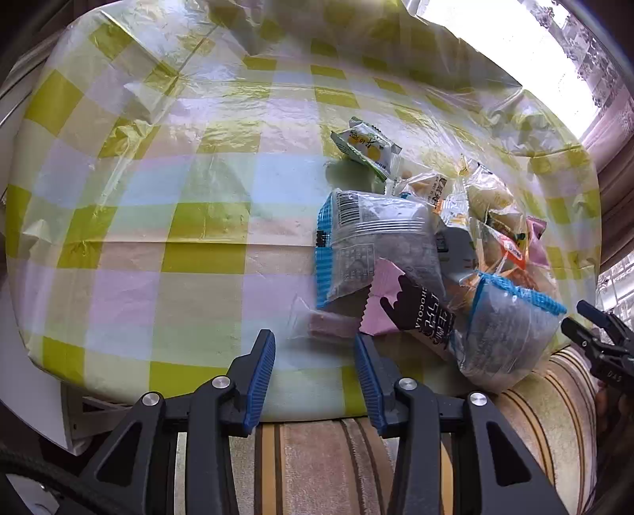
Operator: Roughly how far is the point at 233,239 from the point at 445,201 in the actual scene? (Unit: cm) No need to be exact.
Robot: 16
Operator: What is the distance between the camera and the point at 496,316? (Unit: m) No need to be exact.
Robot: 0.10
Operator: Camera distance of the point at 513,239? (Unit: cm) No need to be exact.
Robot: 17
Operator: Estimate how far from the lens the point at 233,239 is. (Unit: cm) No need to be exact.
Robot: 15
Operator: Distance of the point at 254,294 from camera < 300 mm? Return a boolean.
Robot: True
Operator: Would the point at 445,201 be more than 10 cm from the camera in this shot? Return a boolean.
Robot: True
